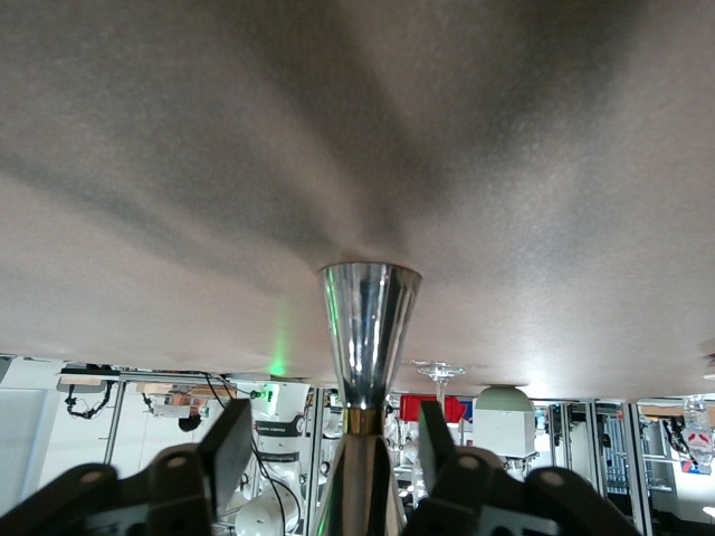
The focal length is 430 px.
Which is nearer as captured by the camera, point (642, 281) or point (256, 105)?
point (256, 105)

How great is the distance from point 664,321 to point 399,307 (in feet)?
0.508

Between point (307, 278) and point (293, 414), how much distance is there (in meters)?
1.051

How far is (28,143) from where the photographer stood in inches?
3.38

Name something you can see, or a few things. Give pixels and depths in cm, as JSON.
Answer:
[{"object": "flared silver spout", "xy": [369, 324], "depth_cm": 15.6}]

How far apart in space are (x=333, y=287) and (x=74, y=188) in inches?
3.37

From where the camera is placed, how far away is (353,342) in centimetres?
15.7

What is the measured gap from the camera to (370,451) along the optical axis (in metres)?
0.143

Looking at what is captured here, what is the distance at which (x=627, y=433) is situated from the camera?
1.468 meters

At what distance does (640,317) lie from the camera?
0.703ft

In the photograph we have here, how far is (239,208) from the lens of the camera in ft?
0.366

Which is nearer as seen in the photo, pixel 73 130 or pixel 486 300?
pixel 73 130

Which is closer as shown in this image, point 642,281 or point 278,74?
point 278,74

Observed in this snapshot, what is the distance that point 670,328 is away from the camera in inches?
9.44

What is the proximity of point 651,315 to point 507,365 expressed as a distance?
30.4 centimetres

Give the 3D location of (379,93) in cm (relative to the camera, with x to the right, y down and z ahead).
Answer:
(0.3, -2.8, 6.7)

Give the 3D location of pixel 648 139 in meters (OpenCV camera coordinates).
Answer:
(0.050, -0.023, 0.075)

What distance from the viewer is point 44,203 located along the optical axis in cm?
11.5
